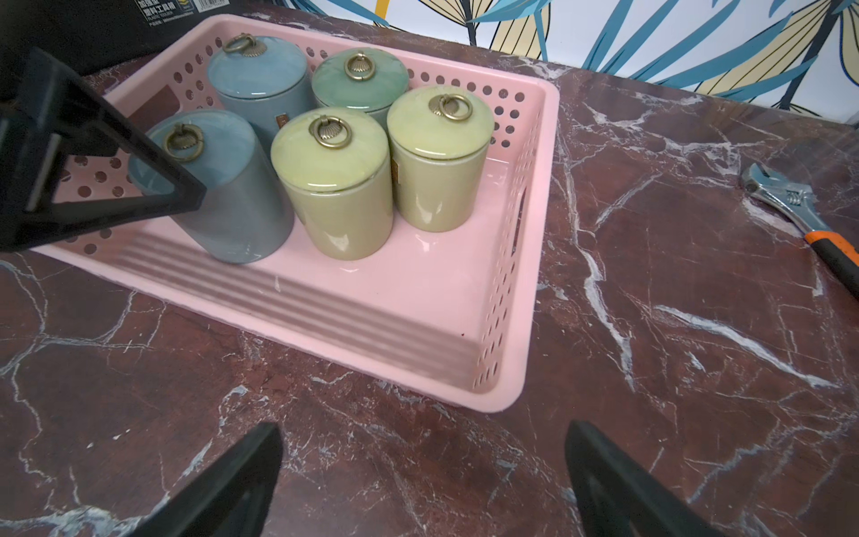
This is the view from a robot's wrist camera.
In the direction the gripper is pointing, how far off is the pink basket at (419,298)? Tell me briefly. -> 15.0 centimetres or so.
how far left-right is the pink basket at (419,298) relative to the hand
Tell me briefly. -> About 0.4 centimetres left.
